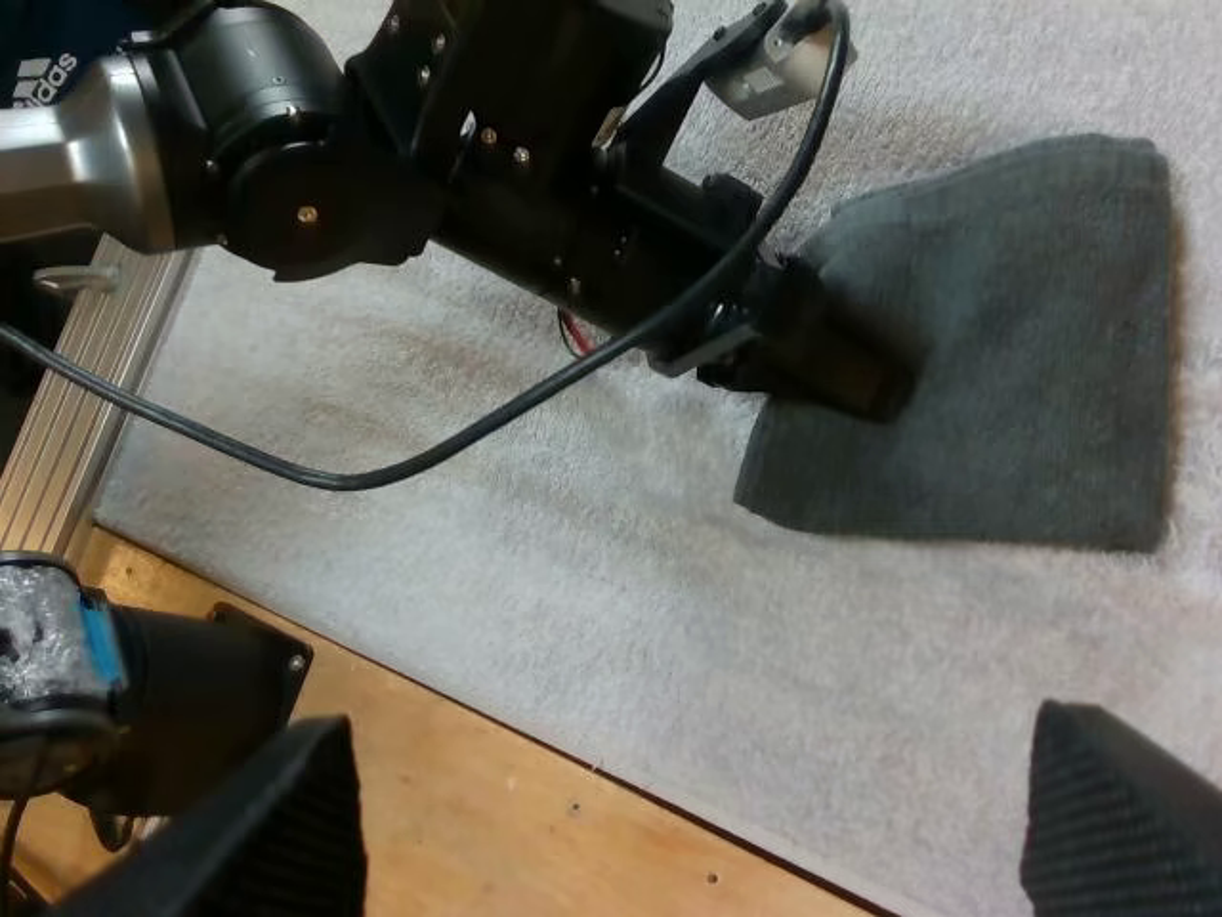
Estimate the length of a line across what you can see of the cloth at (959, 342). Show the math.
Physical span ≈ 14.7 cm
Edges: (949, 538), (968, 168)
Span in the image = √((968 − 949)² + (538 − 168)²) = 370 px
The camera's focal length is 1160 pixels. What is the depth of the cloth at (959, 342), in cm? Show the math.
Depth = focal length × physical span ÷ span in the image = 1160 × 14.7 ÷ 370 = 46.1 cm
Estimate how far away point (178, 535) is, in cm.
68.0
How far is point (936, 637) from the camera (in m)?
0.445
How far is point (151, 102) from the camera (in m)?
0.316
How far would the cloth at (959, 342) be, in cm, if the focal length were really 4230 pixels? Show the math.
Depth = focal length × physical span ÷ span in the image = 4230 × 14.7 ÷ 370 = 168.1 cm
